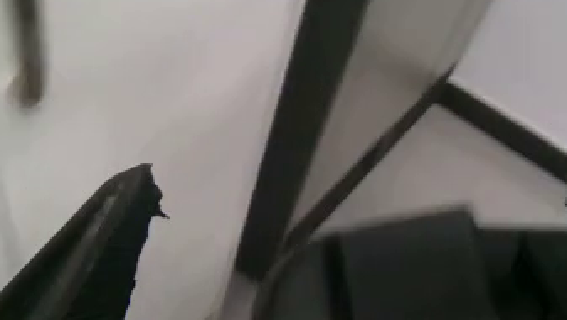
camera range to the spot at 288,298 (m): 0.316
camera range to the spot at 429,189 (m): 1.282
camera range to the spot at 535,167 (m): 1.455
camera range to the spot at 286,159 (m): 0.638
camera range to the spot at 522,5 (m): 1.285
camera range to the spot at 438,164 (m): 1.350
